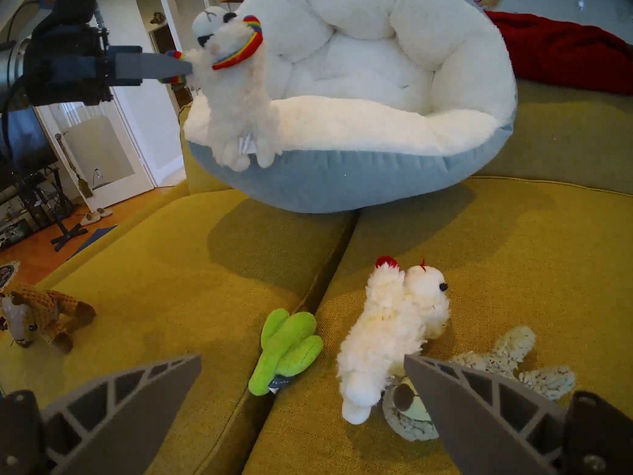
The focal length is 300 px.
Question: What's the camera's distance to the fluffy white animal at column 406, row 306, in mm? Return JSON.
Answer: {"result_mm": 256}

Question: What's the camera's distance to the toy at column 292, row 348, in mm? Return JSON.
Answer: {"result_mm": 312}

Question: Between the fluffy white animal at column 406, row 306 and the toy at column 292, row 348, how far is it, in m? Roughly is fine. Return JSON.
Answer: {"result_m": 0.13}

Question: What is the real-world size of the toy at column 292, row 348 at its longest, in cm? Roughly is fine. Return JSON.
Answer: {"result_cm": 9}

